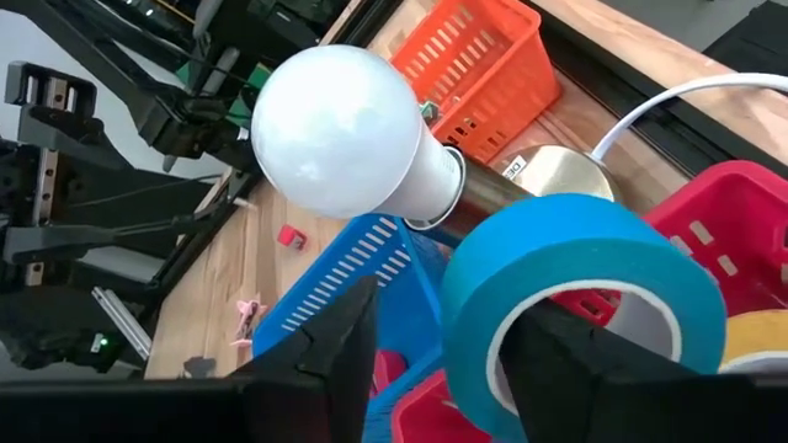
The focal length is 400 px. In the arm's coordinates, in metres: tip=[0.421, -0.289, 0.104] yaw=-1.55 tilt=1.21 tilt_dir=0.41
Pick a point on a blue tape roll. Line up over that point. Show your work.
Blue tape roll: at (564, 241)
Where the gripper would land: (601, 377)
Error right in the image ≈ 0.039 m (as if seen from straight overhead; perspective puts the point's pixel left of the landing spot)
Error up in the image ≈ -0.011 m (as if seen from straight overhead; perspective puts the point's pixel above the landing spot)
Image right, in the arm's axes = (cos(yaw), sin(yaw)) = (cos(-1.55), sin(-1.55)) = (0.021, -1.000)
Image up, in the arm's axes = (-sin(yaw), cos(yaw)) = (1.000, 0.021)
Move = error right · image right + error up · image up = 0.039 · (0.021, -1.000) + (-0.011) · (1.000, 0.021) = (-0.010, -0.039) m
New position = tip + move = (0.421, -0.289) + (-0.010, -0.039) = (0.411, -0.328) m
Length of the move = √((-0.010)² + (-0.039)²) = 0.040 m
Already lined up (within 0.02 m)? 0.040 ≥ 0.02, so no
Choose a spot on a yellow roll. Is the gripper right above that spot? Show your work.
Yellow roll: at (756, 327)
Where the gripper would land: (601, 377)
Error right in the image ≈ 0.058 m
Error up in the image ≈ -0.013 m (as if seen from straight overhead; perspective puts the point's pixel above the landing spot)
Image right, in the arm's axes = (cos(yaw), sin(yaw)) = (cos(-1.55), sin(-1.55)) = (0.021, -1.000)
Image up, in the arm's axes = (-sin(yaw), cos(yaw)) = (1.000, 0.021)
Move = error right · image right + error up · image up = 0.058 · (0.021, -1.000) + (-0.013) · (1.000, 0.021) = (-0.012, -0.058) m
New position = tip + move = (0.421, -0.289) + (-0.012, -0.058) = (0.409, -0.347) m
Length of the move = √((-0.012)² + (-0.058)²) = 0.059 m
Lined up (within 0.02 m)? 0.059 ≥ 0.02, so no
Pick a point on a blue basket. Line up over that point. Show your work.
Blue basket: at (376, 247)
Where the gripper would land: (601, 377)
Error right in the image ≈ -0.102 m
Error up in the image ≈ 0.096 m
Image right, in the arm's axes = (cos(yaw), sin(yaw)) = (cos(-1.55), sin(-1.55)) = (0.021, -1.000)
Image up, in the arm's axes = (-sin(yaw), cos(yaw)) = (1.000, 0.021)
Move = error right · image right + error up · image up = -0.102 · (0.021, -1.000) + 0.096 · (1.000, 0.021) = (0.094, 0.104) m
New position = tip + move = (0.421, -0.289) + (0.094, 0.104) = (0.515, -0.185) m
Length of the move = √(0.094² + 0.104²) = 0.140 m
Already lined up (within 0.02 m)? 0.140 ≥ 0.02, so no
